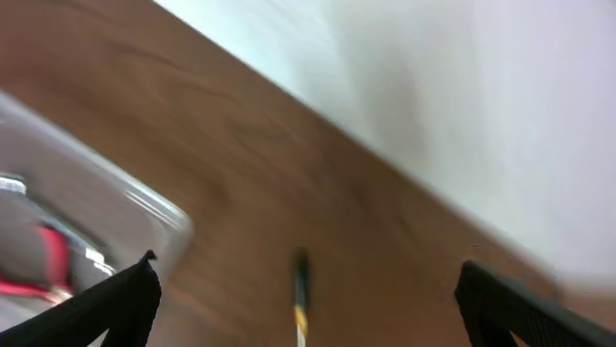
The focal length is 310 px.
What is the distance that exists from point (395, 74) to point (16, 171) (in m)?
0.469

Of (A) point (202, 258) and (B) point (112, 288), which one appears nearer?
(B) point (112, 288)

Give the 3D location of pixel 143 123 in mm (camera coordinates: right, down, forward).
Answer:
(-226, -68, 435)

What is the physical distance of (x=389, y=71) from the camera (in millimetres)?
378

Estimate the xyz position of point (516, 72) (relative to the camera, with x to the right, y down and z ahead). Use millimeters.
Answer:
(202, -95, 296)

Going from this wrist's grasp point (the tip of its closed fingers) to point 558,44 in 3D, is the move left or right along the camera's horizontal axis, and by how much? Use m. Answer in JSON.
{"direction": "right", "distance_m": 0.210}

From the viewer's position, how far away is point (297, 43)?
41.0cm

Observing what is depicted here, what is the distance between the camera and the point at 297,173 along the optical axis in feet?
1.611

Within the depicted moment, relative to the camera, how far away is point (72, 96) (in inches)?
16.31

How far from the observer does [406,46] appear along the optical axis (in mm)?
336

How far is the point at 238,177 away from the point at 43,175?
23.6 centimetres

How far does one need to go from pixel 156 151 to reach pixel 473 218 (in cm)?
54.3

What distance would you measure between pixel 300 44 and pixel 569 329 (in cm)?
40.3

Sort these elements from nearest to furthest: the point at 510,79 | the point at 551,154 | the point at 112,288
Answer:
the point at 112,288
the point at 510,79
the point at 551,154

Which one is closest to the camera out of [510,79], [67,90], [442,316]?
[510,79]

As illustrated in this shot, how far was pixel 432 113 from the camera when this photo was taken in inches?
15.55

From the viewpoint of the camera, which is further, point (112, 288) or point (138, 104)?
point (138, 104)

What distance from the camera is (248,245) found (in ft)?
1.437

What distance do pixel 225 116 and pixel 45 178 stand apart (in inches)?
9.41

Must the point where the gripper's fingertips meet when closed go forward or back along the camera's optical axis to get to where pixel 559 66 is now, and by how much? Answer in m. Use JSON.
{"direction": "forward", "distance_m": 0.176}

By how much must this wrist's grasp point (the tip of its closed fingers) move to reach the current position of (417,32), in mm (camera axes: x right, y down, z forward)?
(114, -177, 221)

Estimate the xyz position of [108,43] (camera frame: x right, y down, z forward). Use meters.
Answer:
(-0.285, -0.186, 0.448)

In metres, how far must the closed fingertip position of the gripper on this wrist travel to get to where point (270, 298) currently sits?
0.364

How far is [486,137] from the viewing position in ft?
1.257

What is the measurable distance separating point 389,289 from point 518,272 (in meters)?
0.283

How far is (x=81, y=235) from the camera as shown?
37.5cm

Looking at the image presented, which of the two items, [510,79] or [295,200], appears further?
[295,200]
